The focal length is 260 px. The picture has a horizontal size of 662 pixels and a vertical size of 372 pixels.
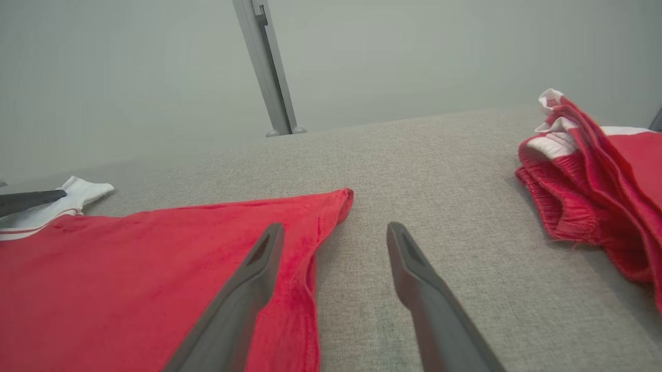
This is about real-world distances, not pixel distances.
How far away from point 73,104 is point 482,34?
1.011 meters

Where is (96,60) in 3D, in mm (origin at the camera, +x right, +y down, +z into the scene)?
(-547, -342, 577)

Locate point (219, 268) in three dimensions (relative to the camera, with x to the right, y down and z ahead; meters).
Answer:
(-0.075, 0.043, 0.174)

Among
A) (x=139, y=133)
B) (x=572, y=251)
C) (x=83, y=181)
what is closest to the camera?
(x=572, y=251)

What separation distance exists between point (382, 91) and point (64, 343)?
0.654 m

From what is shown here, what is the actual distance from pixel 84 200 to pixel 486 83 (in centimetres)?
76.9

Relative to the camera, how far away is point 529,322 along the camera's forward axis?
0.128 metres

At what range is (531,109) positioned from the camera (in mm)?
305

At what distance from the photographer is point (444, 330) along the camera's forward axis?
0.063 meters

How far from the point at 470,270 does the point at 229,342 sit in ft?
0.472

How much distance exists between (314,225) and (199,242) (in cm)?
9.0

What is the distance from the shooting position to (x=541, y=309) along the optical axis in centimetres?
13.2

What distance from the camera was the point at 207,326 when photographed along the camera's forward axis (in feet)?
0.204

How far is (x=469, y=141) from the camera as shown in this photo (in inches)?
10.54

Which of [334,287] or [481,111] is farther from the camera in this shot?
[481,111]

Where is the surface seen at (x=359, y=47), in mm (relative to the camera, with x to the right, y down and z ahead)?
(66, -346, 552)

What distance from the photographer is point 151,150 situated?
28.68 inches

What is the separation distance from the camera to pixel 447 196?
205mm

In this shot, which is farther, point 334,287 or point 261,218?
point 261,218

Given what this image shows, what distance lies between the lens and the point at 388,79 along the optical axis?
59.2 centimetres

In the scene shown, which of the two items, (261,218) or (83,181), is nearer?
(261,218)

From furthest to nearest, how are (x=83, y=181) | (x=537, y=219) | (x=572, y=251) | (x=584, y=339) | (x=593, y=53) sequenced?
(x=593, y=53)
(x=83, y=181)
(x=537, y=219)
(x=572, y=251)
(x=584, y=339)

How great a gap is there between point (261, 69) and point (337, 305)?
1.993 feet
